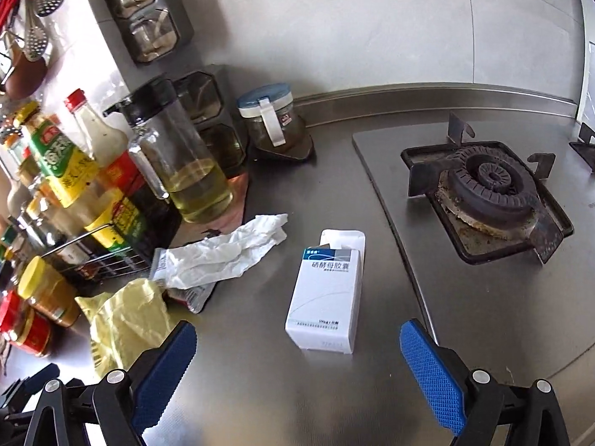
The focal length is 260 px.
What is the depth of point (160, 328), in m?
0.223
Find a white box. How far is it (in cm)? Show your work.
Position in the image: (326, 295)
Endpoints: (295, 286), (359, 293)
Apparent size = sqrt((359 - 295)^2 + (293 - 286)^2) = 64 px
True size ≈ 4.7 cm
Distance = focal length * true size / apparent size = 260 * 4.7 / 64 = 19.1 cm
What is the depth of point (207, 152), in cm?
28.4
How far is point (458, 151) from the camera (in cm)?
26.0
